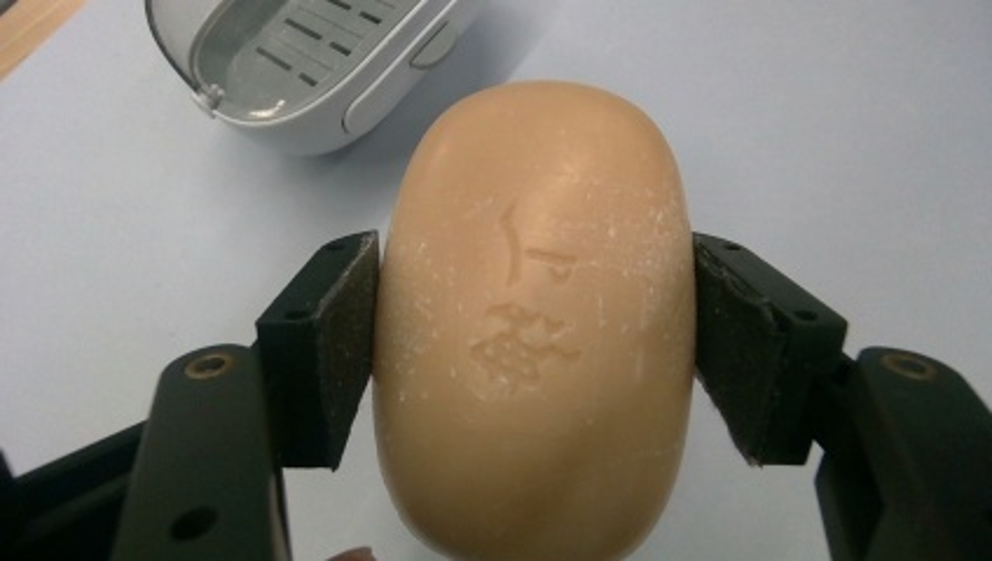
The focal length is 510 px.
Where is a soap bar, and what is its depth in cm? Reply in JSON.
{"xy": [534, 312], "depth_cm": 8.0}
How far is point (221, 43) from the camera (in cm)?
19.3
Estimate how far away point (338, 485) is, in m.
0.184
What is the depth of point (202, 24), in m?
0.190
